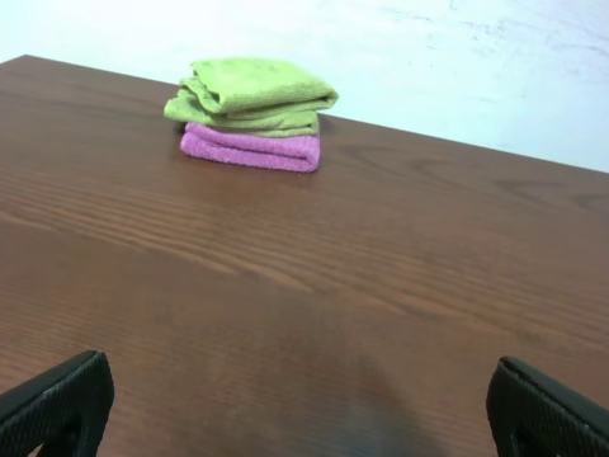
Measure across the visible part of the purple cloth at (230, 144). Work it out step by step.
Real size ≈ 15.2 cm
Edge pixels: (181, 140), (319, 154)
Size in pixels = √((319 - 181)² + (154 - 140)²) = 139 px
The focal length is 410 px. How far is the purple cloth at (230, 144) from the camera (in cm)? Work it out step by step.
Depth = focal length · real size / size in pixels = 410 · 15.2 / 139 = 44.8 cm
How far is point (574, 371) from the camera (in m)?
0.29
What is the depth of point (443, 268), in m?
0.36
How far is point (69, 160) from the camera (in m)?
0.43
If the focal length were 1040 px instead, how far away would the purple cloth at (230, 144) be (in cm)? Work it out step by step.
Depth = focal length · real size / size in pixels = 1040 · 15.2 / 139 = 113.7 cm
